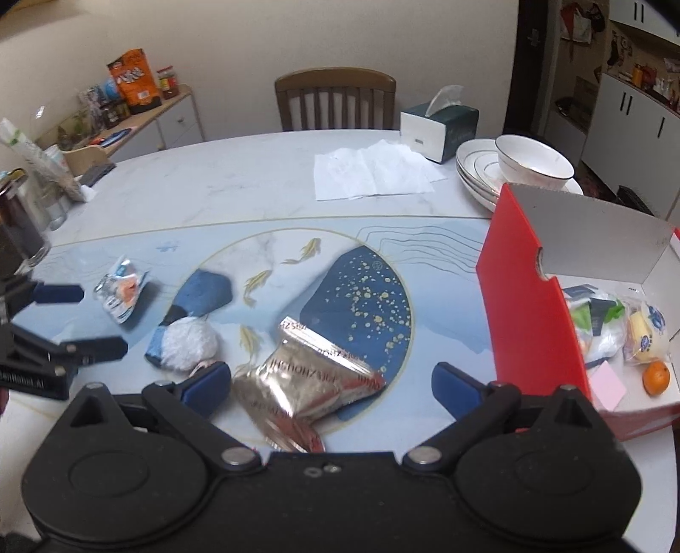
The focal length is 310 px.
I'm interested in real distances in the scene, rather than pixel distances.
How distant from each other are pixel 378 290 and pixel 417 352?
78 mm

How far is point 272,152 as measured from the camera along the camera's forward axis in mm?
535

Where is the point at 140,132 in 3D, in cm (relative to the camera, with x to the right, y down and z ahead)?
(-59.6, -49.3, 76.2)

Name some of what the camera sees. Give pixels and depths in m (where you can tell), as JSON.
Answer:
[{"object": "red box", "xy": [527, 315], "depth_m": 0.199}, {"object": "table", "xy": [238, 182], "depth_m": 0.471}, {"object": "silver foil pouch", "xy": [305, 382], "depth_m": 0.209}, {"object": "small orange", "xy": [657, 378]}]

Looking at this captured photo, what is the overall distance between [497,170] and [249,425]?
45.9 cm

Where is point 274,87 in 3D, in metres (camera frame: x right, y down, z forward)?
(-0.228, -0.799, 1.049)

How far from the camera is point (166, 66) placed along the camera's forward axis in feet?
3.040

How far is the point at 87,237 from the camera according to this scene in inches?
16.79

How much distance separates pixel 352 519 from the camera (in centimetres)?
4.0

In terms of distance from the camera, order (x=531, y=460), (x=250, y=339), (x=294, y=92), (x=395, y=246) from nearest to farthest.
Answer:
(x=531, y=460) < (x=250, y=339) < (x=395, y=246) < (x=294, y=92)

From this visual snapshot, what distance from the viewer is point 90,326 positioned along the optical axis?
301mm

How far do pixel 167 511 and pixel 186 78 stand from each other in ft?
4.697

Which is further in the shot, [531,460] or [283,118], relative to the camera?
[283,118]

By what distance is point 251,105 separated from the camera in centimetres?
110.5

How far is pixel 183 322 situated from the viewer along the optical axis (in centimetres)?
25.3

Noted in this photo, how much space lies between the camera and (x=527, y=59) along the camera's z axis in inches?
73.71

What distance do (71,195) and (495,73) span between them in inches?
57.35

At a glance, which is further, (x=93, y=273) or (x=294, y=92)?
(x=294, y=92)
